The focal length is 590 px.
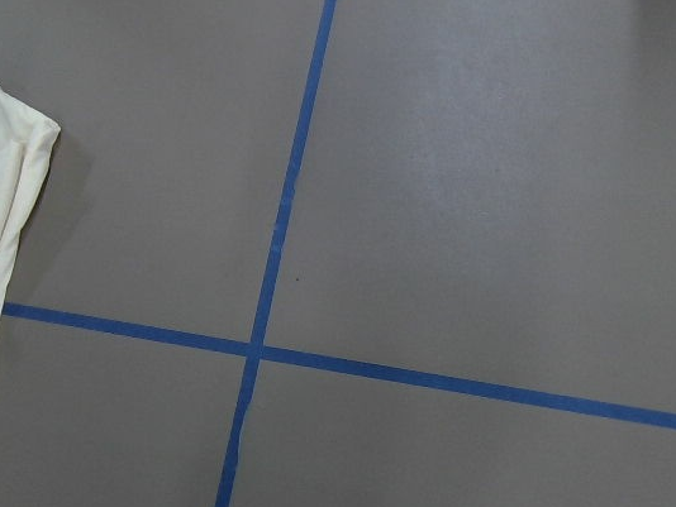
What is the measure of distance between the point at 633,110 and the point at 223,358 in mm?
366

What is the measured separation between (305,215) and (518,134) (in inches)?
6.97

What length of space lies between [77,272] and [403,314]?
0.826 ft

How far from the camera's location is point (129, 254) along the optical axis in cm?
45.3

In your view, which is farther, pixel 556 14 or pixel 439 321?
pixel 556 14

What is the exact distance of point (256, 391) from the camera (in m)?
0.419

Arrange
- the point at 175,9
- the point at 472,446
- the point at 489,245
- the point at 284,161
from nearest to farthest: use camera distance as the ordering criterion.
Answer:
the point at 472,446 → the point at 489,245 → the point at 284,161 → the point at 175,9

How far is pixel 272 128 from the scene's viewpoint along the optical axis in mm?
472

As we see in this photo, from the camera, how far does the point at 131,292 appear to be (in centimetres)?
44.5

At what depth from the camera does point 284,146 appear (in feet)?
1.533

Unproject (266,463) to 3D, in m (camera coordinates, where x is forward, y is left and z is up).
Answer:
(0.405, 0.050, -0.146)

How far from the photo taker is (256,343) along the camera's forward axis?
428 millimetres

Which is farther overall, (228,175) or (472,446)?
(228,175)

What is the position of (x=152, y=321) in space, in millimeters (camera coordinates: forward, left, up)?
(437, 139, -51)

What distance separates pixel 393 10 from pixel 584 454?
14.71 inches

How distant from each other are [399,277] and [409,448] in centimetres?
12.1

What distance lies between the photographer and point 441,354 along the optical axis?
417 mm

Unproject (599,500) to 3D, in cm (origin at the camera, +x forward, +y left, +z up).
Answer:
(38.5, -17.3, -16.4)

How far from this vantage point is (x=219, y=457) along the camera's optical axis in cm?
40.8

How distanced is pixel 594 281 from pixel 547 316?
0.143 ft

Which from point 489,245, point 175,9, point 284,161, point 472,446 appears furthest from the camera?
point 175,9

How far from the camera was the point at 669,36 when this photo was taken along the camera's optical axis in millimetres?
469

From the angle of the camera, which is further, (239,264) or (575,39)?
(575,39)
